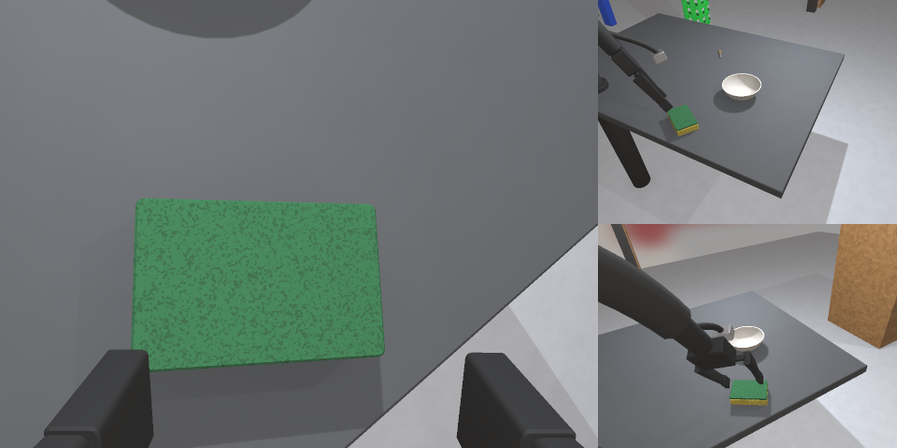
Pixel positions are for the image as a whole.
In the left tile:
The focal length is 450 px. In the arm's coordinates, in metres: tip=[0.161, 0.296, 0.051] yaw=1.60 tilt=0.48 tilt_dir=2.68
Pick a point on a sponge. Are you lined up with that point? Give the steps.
Sponge: pixel (254, 283)
Where the gripper would land: (250, 359)
Gap right in the image ≈ -0.004 m
Gap up in the image ≈ 0.032 m
Image right, in the arm's axes = (cos(yaw), sin(yaw)) = (cos(1.60), sin(1.60)) = (-0.029, 1.000)
Image up, in the arm's axes = (-sin(yaw), cos(yaw)) = (-1.000, -0.029)
Move = gap right × image right + gap up × image up = -0.004 × (-0.029, 1.000) + 0.032 × (-1.000, -0.029) = (-0.032, -0.005) m
Goal = tip + move = (0.161, 0.296) + (-0.032, -0.005) = (0.129, 0.291) m
Length of the move = √((-0.032)² + (-0.005)²) = 0.032 m
Lined up (within 0.02 m)? 0.032 ≥ 0.02, so no
